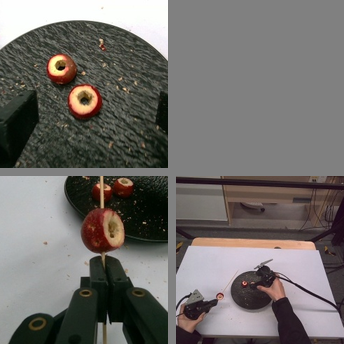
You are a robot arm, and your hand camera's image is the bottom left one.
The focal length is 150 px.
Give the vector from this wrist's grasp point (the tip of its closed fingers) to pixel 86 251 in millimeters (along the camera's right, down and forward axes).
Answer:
(-9, -17, 63)

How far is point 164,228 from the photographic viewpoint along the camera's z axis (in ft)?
0.637

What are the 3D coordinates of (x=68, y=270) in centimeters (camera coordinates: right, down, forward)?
(-1.6, 1.1, 15.9)

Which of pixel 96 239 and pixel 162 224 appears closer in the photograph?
pixel 96 239

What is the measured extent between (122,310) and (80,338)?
0.117 feet

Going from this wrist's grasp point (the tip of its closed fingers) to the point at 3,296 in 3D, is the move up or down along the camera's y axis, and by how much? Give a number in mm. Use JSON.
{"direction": "down", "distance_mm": 25}

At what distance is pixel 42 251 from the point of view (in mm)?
171

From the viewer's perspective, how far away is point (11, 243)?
17.4 centimetres

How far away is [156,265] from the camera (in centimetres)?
17.4

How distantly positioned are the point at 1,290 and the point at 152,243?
18.1 cm

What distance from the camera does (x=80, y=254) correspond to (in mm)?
174

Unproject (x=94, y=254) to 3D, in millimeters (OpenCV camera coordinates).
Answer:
(12, -7, 176)

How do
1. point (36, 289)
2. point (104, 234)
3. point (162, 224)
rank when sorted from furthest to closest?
point (162, 224) > point (36, 289) > point (104, 234)

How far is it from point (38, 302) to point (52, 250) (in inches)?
2.40

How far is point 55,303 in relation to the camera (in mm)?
137

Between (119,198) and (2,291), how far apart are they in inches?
8.02

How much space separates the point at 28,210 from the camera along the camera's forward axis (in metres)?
0.212

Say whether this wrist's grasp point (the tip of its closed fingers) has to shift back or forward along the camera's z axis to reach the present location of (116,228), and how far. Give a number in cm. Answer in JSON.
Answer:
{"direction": "back", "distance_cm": 2.9}

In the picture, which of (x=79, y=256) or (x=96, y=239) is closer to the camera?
(x=96, y=239)

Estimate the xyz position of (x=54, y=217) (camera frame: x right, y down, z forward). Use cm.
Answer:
(-4.0, -5.8, 20.7)

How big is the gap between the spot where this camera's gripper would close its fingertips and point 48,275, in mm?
63

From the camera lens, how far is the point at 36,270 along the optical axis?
0.157m

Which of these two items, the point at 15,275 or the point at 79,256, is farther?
the point at 79,256

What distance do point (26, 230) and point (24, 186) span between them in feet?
0.343

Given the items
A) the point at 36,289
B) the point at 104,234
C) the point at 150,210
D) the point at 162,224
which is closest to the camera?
the point at 104,234

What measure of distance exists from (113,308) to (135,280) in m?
0.091

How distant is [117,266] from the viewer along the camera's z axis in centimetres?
8.9
